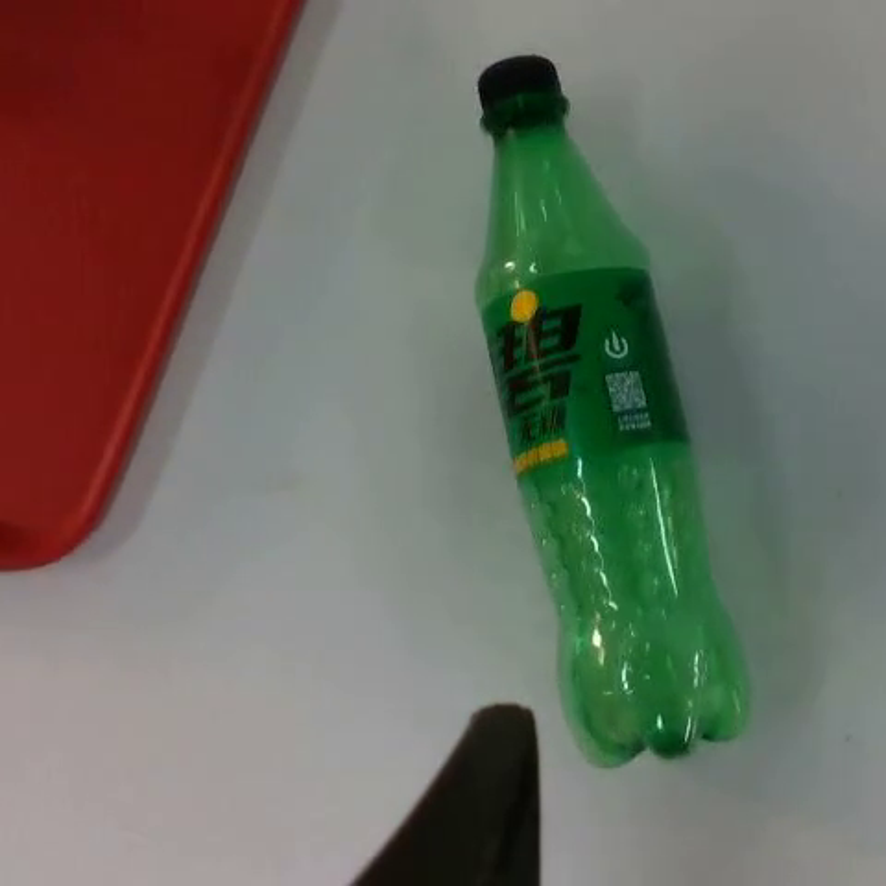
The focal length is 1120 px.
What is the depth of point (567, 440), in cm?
35.7
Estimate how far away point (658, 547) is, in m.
0.364
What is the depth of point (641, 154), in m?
0.437
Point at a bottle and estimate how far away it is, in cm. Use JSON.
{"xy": [650, 659], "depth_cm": 36.4}
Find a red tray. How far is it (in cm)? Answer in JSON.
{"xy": [130, 96], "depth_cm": 42.4}
